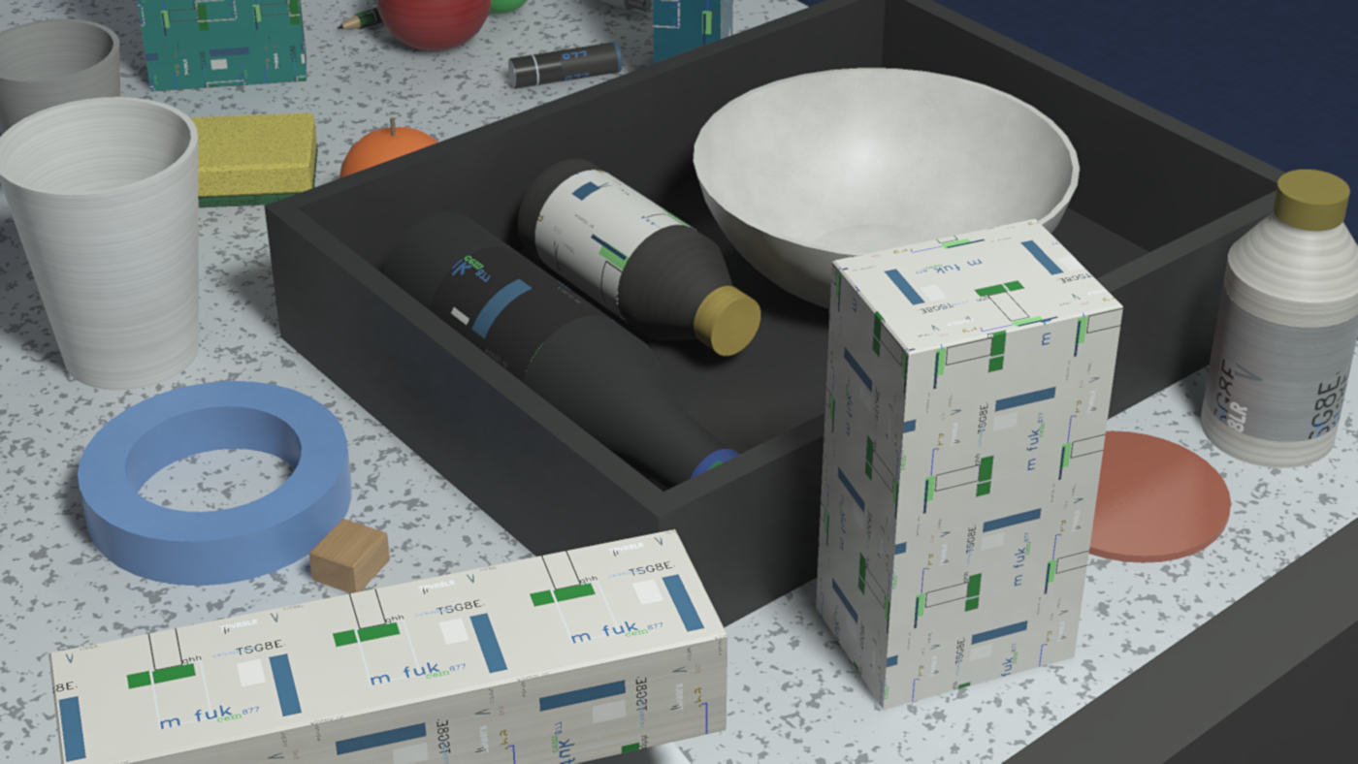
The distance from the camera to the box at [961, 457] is 81 centimeters.
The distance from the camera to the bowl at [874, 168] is 117 centimeters.
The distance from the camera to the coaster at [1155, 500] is 97 centimeters.
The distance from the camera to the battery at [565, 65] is 129 centimeters.
